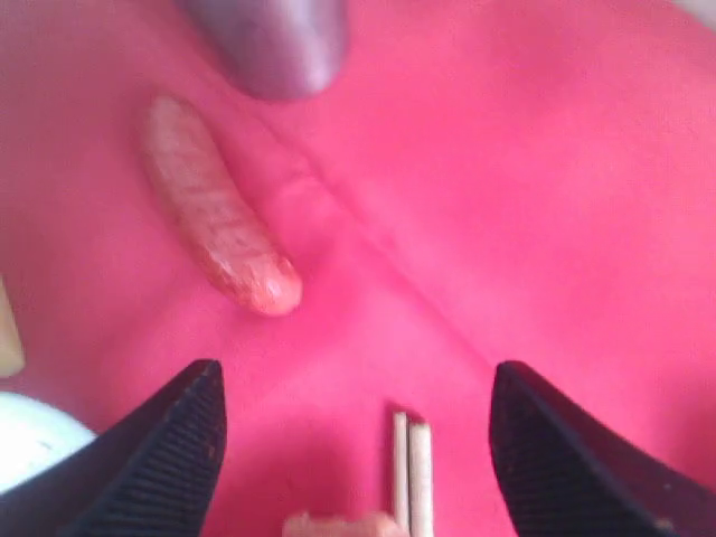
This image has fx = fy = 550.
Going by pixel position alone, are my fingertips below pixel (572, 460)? No
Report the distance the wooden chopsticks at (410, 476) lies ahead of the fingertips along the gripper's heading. 1.6 inches
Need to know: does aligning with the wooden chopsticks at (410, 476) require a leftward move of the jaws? No
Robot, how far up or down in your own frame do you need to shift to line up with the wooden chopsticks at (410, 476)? 2.3 inches down
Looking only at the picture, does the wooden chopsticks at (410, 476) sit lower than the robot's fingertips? Yes
